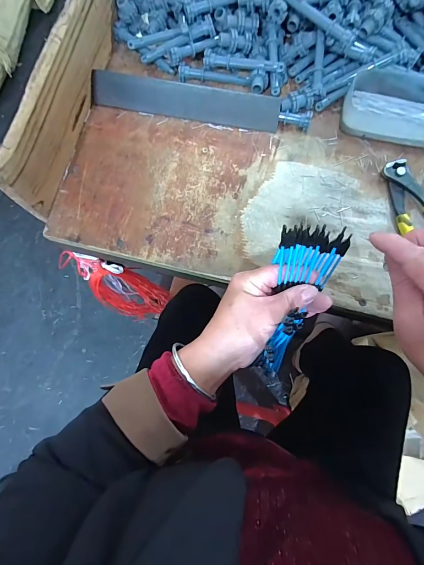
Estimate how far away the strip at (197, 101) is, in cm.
38.1
